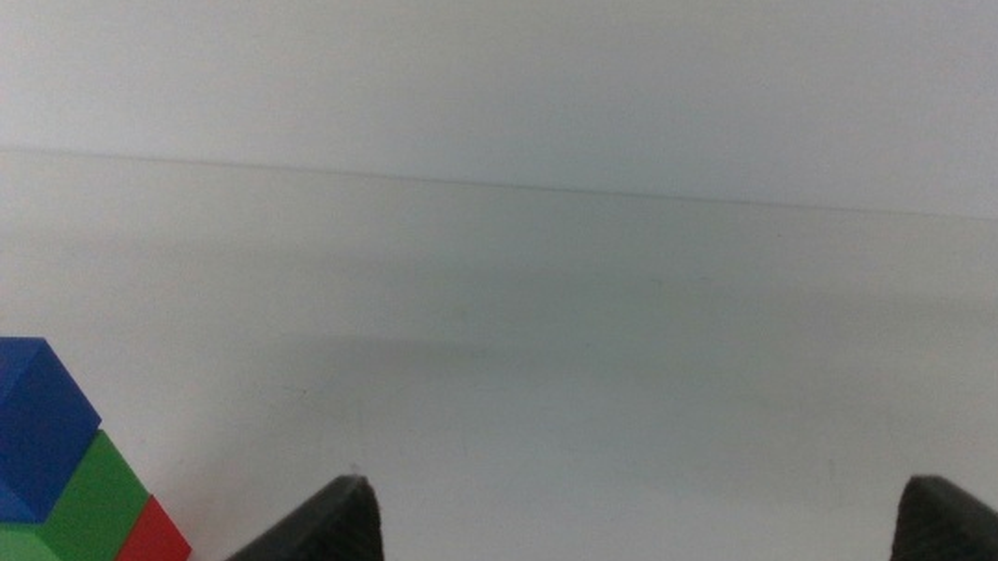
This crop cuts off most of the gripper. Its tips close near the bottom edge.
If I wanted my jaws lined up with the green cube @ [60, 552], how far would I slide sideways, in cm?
Close to 21.8 centimetres to the left.
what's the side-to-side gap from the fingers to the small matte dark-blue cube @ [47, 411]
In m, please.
Just about 0.216 metres to the left.
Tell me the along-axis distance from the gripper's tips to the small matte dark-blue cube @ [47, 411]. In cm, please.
Roughly 18.8 centimetres.
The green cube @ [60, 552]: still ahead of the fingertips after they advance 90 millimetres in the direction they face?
yes
